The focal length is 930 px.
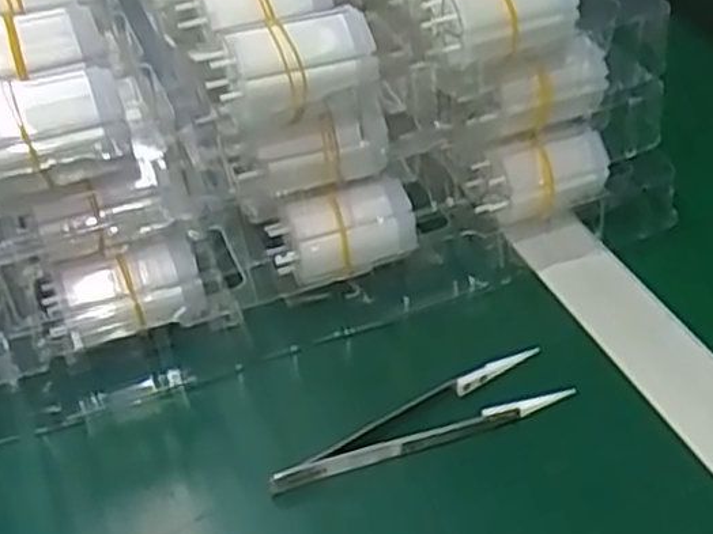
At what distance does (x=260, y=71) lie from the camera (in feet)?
1.191

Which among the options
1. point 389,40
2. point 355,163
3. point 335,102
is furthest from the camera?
point 389,40

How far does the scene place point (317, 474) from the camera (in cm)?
34.7

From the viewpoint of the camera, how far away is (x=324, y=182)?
0.416 m

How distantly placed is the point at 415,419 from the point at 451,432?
0.015 m

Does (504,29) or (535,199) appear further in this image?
(535,199)

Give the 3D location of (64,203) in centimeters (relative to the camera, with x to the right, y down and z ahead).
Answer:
(-11.3, -2.5, 36.4)

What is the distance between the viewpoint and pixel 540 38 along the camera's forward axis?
1.299 ft

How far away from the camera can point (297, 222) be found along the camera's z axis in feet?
1.362

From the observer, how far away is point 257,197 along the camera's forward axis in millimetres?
417

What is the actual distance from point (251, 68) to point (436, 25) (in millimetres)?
85

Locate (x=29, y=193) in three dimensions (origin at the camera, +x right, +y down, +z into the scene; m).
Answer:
(-0.125, -0.028, 0.361)

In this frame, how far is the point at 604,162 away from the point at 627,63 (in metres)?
0.056

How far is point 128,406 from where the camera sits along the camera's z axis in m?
0.383

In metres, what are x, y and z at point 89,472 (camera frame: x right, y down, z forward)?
(-0.117, 0.090, 0.405)

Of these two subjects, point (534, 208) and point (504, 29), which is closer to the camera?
point (504, 29)

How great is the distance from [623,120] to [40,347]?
27.4cm

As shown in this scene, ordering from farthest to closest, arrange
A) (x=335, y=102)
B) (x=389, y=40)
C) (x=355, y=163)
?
(x=389, y=40)
(x=355, y=163)
(x=335, y=102)

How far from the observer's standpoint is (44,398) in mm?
370

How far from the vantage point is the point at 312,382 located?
0.407 meters

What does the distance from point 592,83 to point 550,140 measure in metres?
0.032
